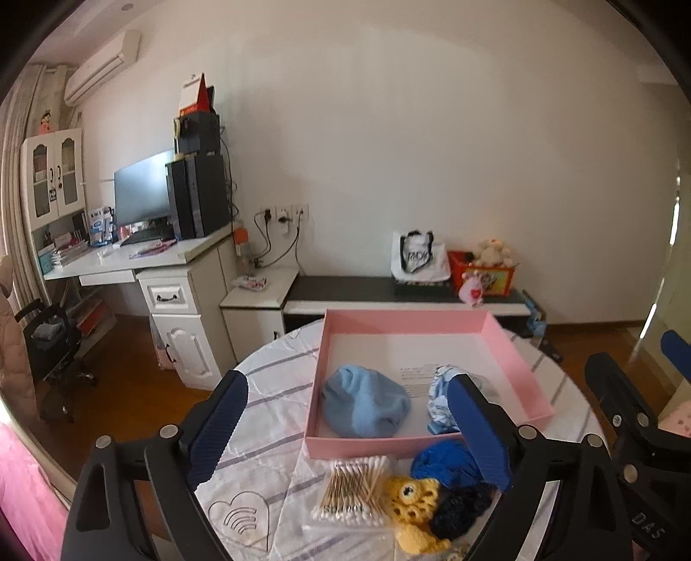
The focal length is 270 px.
Is the white tote bag at (x=418, y=258) narrower than a width of 60 cm? Reply YES or NO.
YES

The white tote bag at (x=418, y=258) needs to end up where the yellow knitted toy at (x=413, y=499) is; how far left/right, up/down and forward/back should it go by the camera's axes? Measure in cm. Round it. Count right and up and forward as positive.
[-28, -38, -105]

Assuming the pink box at (x=389, y=341) stays put, should the yellow knitted toy be carried down or up in the picture to reach it?
up

Tell me if the blue hat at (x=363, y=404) is up or down from the white tote bag at (x=418, y=258) in this photo.
down

